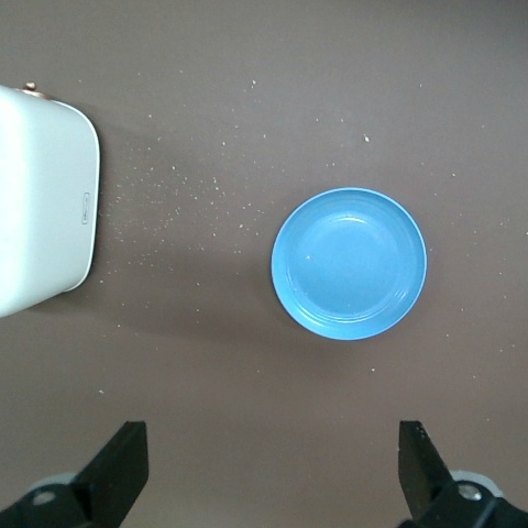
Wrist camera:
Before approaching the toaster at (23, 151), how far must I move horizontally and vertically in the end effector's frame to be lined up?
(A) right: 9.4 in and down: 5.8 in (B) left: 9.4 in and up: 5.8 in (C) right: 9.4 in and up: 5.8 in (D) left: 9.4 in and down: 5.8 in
B
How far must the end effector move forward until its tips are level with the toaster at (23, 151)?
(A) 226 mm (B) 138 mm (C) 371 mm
A
